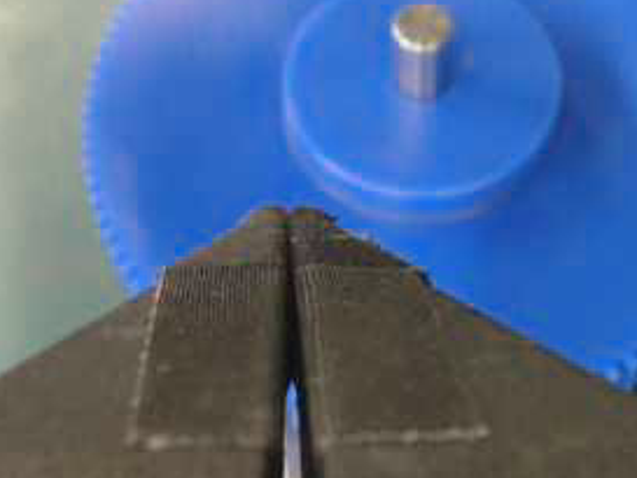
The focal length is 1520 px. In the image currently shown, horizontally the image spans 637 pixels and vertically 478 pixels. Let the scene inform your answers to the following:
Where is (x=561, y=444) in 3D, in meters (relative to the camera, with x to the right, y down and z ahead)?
(0.015, 0.013, 0.094)

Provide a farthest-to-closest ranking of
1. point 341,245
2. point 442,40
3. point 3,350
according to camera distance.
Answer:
point 3,350, point 442,40, point 341,245

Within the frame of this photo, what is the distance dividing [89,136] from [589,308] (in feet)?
0.363

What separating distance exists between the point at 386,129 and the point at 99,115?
6.3cm

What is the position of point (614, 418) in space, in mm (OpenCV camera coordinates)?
(19, 11, 98)

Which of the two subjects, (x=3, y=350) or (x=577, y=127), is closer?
(x=577, y=127)

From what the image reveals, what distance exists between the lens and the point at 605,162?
315mm

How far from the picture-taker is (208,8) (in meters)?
0.336

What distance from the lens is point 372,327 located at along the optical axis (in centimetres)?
11.5

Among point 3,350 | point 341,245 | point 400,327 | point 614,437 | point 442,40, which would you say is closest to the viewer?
point 614,437

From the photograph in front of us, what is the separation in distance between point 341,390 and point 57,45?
0.304m

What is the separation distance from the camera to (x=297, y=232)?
0.467 ft

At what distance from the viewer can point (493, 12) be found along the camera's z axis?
0.322 m

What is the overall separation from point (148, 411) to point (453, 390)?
0.068ft

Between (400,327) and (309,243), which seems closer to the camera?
(400,327)

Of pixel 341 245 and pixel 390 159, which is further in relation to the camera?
pixel 390 159

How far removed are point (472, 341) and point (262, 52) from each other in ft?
0.741

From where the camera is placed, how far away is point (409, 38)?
0.300 m

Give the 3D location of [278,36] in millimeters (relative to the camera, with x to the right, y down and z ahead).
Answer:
(-9, -45, 333)

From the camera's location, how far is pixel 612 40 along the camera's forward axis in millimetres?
328

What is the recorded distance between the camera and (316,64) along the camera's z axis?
31.9cm

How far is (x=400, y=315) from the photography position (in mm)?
118
